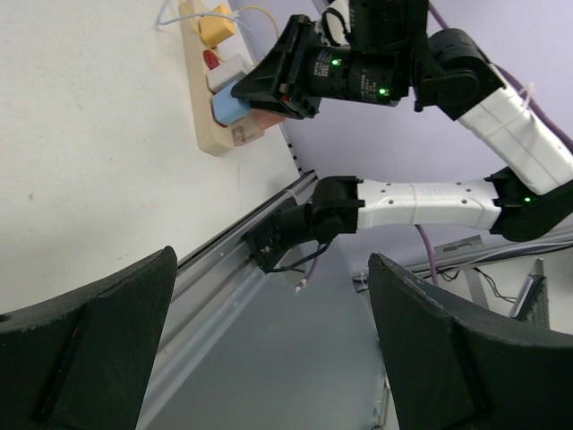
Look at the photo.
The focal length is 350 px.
The range from the camera to pixel (x=564, y=323) is 853 mm.
Depth-wise, of pixel (x=280, y=321) and pixel (x=29, y=394), the nearer is pixel (x=29, y=394).
The camera depth at pixel (x=391, y=195) is 492 mm.
The range from the camera to pixel (x=173, y=70) is 480 mm.
From the viewpoint of this photo, pixel (x=229, y=141) is 500 mm away.
Pixel (x=267, y=398) has a depth from the camera of 450 mm.
The distance from pixel (x=280, y=321) to pixel (x=229, y=141) is 277 mm.
